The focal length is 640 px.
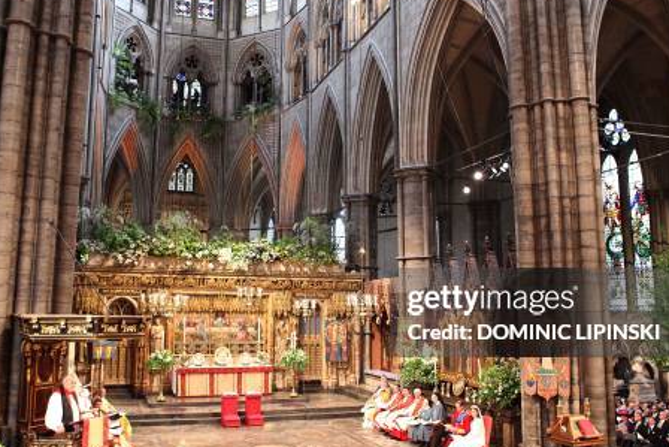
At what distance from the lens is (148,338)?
15846 millimetres

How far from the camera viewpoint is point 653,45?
20351 mm

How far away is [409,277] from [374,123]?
639 centimetres

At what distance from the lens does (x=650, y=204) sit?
2144cm

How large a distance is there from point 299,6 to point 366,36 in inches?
343

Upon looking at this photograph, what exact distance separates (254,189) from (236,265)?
16785mm

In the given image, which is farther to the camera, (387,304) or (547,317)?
(387,304)

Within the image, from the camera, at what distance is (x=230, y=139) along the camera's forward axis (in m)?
30.6

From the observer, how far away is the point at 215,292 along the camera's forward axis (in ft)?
54.4

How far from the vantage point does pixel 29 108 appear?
367 inches

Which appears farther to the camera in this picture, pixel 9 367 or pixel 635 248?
pixel 635 248

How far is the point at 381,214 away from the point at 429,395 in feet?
59.8

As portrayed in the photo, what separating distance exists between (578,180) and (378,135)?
11264 mm

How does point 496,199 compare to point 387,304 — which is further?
point 496,199

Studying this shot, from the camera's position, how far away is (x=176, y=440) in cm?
1210

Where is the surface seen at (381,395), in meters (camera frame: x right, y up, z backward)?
(0.99, -3.63, -13.64)

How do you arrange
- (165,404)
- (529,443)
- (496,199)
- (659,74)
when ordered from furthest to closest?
(496,199) > (659,74) > (165,404) > (529,443)

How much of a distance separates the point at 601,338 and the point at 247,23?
2583cm

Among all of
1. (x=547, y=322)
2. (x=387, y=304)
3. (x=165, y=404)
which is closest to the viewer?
(x=547, y=322)

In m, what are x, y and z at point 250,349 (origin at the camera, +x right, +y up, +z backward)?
(-2.25, -3.33, -16.93)

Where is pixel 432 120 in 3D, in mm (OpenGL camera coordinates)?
(2699, 2856, -17749)

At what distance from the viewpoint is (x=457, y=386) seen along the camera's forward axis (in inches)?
490

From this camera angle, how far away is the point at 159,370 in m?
15.0
